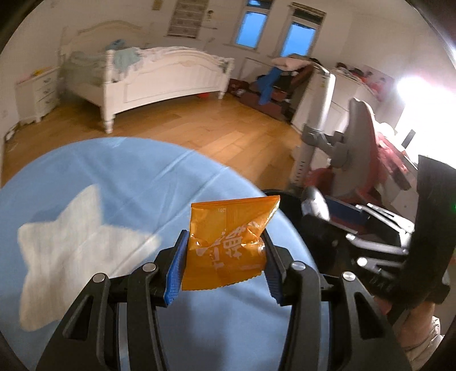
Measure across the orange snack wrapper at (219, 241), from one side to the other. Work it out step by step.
True size ≈ 4.7 cm
Opposite edges: (188, 237), (264, 248)
Size in pixels = √((264 − 188)² + (248 − 237)²) = 77 px
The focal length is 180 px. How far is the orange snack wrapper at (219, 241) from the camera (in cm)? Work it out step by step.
Depth = focal length × true size ÷ size in pixels = 180 × 4.7 ÷ 77 = 11.0 cm
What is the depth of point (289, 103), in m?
2.532
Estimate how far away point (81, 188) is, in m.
0.185
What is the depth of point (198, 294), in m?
0.150
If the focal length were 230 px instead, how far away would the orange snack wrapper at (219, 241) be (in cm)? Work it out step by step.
Depth = focal length × true size ÷ size in pixels = 230 × 4.7 ÷ 77 = 14.0 cm
